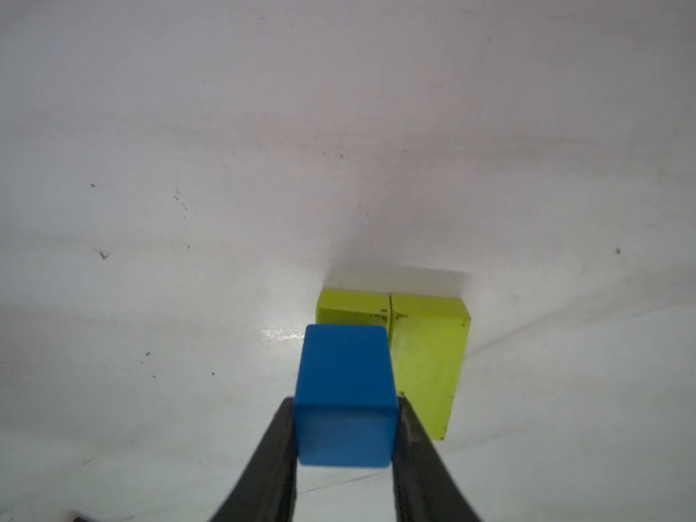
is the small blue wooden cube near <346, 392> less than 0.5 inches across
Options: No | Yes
No

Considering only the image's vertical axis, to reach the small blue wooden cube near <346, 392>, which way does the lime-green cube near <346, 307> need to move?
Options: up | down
down

